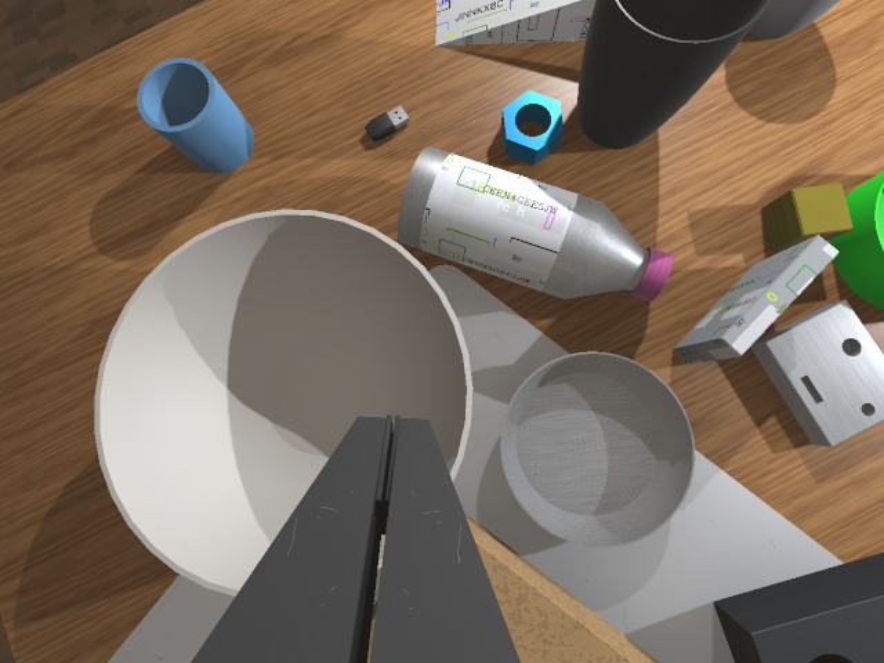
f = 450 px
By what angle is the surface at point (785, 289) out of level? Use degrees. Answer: 0 degrees
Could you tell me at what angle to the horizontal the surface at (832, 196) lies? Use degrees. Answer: 0 degrees
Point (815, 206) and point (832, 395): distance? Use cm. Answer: 11.5 centimetres
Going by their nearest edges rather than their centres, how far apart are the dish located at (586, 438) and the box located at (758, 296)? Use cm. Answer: 2.8 centimetres
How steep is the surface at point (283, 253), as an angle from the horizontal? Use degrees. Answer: 63 degrees
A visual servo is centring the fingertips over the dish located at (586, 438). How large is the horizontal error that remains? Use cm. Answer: 9.4 centimetres
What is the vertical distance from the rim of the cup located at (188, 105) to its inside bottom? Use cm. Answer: 4.8 centimetres
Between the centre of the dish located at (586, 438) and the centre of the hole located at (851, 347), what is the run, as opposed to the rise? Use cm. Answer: 16.9 centimetres
